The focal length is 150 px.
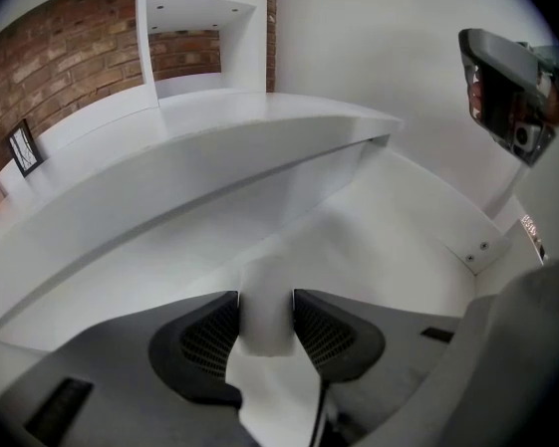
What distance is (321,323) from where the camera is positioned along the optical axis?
70 millimetres

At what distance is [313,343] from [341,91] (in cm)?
72.6

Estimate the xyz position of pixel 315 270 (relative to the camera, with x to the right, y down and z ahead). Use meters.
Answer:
(0.038, 0.049, 0.154)

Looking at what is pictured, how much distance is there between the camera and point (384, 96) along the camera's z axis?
14.18 inches

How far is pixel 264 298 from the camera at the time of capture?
9.3 centimetres

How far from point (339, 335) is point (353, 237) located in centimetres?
14.1

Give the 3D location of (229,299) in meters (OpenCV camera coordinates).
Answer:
(-0.029, 0.046, 0.083)

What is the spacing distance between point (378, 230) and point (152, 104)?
18.39 inches

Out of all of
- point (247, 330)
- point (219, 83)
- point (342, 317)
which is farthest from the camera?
point (219, 83)

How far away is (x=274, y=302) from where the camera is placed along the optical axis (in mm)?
93

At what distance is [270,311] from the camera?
90 mm

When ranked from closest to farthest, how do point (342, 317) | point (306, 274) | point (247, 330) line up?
point (342, 317) < point (247, 330) < point (306, 274)

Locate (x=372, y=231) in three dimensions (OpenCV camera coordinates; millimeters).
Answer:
(122, 12, 184)

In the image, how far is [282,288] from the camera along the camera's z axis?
0.328ft

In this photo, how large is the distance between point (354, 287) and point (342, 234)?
0.064 m

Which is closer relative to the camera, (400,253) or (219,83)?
(400,253)

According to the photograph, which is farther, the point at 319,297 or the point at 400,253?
the point at 400,253

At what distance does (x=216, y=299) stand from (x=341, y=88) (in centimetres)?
72.7

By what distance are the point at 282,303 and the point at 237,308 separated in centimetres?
3.0

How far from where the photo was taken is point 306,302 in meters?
0.085

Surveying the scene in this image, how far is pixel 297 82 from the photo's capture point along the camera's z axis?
0.535m

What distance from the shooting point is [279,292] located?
3.85 inches
